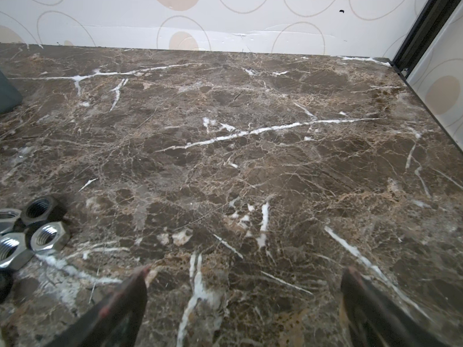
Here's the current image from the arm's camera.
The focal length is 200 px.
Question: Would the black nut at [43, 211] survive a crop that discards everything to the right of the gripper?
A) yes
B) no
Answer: A) yes

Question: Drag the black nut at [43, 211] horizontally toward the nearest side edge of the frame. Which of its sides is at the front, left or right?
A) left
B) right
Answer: A) left

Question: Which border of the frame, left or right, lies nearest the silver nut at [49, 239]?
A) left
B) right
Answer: A) left

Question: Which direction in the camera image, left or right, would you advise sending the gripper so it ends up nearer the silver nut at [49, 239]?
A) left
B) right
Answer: A) left

